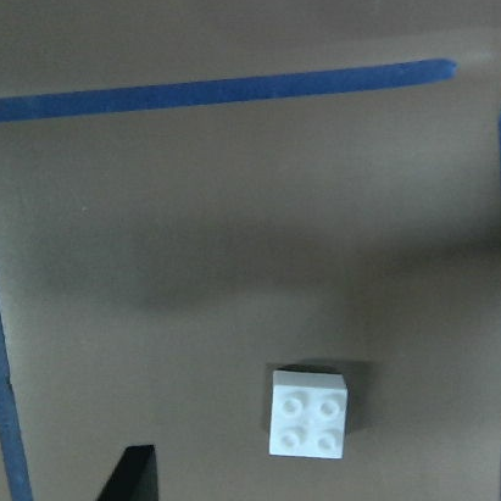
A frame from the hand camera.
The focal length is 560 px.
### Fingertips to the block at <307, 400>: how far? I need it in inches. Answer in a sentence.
Measured at the fingertips, my distance to the block at <307, 400> is 3.1 in.

